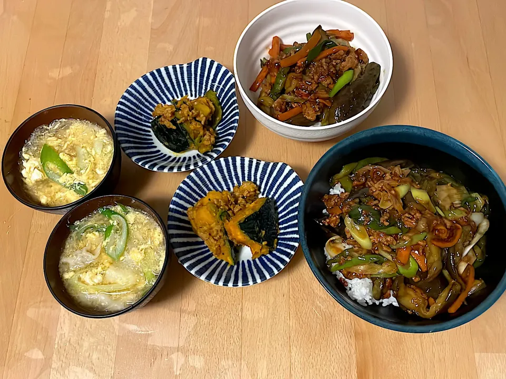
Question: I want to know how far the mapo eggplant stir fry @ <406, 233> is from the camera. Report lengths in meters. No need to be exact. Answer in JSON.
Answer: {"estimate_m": 0.52}

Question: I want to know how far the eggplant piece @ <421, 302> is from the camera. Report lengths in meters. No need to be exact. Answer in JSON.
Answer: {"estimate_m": 0.53}

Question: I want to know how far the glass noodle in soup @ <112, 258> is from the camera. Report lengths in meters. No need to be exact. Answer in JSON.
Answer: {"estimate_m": 0.57}

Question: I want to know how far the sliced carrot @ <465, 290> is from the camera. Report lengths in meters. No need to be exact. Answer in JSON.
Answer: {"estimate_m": 0.53}

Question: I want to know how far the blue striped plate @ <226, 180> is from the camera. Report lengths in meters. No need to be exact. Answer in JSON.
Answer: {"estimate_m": 0.63}

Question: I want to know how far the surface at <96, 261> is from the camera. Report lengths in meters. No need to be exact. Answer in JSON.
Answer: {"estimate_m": 0.57}

